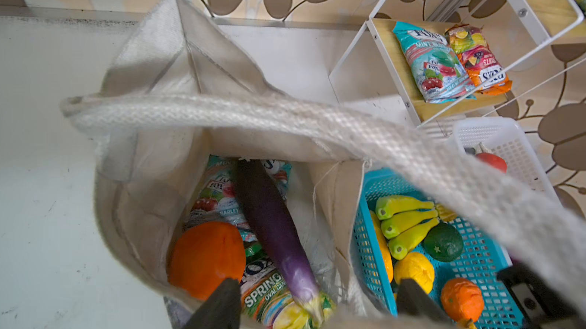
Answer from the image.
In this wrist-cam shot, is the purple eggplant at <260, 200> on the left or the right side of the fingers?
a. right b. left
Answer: b. left
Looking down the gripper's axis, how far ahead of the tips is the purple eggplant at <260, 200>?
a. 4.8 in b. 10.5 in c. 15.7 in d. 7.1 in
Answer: d. 7.1 in
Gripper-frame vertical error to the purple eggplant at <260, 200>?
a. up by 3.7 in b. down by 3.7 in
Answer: b. down by 3.7 in
